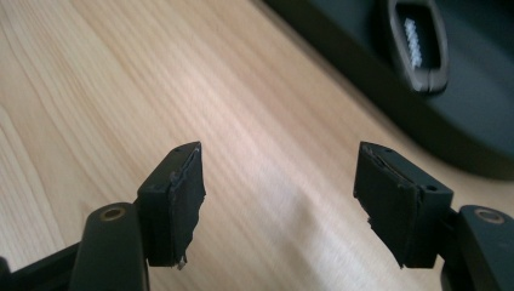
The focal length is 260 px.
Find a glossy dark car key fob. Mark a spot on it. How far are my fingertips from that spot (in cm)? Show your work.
Where the fingertips would meet: at (277, 165), depth ≈ 11.2 cm
Glossy dark car key fob: at (412, 26), depth ≈ 16.7 cm
Ahead = object depth - fingertip depth = 16.7 - 11.2 = 5.5 cm
Right of the fingertips ≈ 9.2 cm
Down from the fingertips ≈ -8.5 cm
Total distance = sqrt(ahead^2 + right^2 + down^2) = sqrt(5.5^2 + 9.2^2 + (-8.5)^2) = 13.7 cm
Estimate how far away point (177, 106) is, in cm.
15.6
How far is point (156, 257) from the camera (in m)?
0.070
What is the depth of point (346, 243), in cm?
13.4
